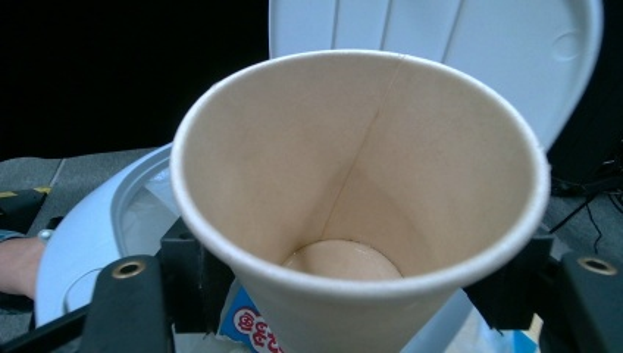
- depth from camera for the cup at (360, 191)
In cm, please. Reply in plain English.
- The estimated depth of the cup at (360, 191) from the camera is 14.0 centimetres.
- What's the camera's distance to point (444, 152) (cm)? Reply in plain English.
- The depth of point (444, 152) is 9.1 centimetres.
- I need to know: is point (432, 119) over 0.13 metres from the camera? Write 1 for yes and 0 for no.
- 0
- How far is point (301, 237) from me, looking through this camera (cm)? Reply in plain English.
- The camera sees point (301, 237) at a depth of 15.5 centimetres.
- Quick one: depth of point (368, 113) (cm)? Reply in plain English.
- Measured from the camera, point (368, 113) is 10.6 centimetres away.
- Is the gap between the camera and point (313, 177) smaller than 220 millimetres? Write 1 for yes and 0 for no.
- 1
